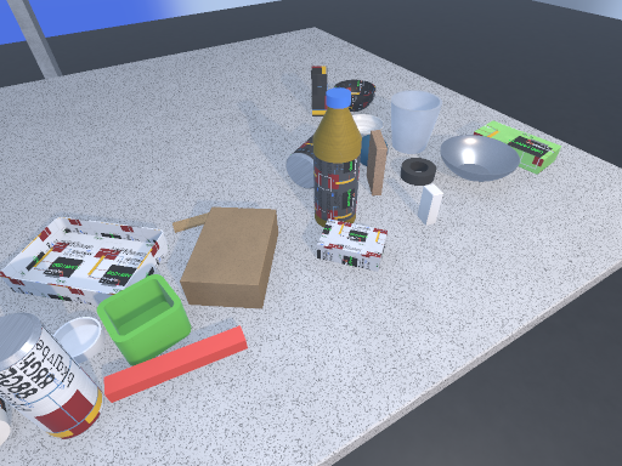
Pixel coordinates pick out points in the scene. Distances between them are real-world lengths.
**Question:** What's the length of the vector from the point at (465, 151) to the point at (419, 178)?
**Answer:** 12.6 cm

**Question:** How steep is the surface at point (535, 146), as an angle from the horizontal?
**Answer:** 0°

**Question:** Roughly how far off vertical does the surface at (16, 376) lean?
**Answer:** 0°

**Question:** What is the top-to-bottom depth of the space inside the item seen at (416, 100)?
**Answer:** 8.5 cm

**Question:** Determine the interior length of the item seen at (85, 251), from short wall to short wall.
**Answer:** 16.6 cm

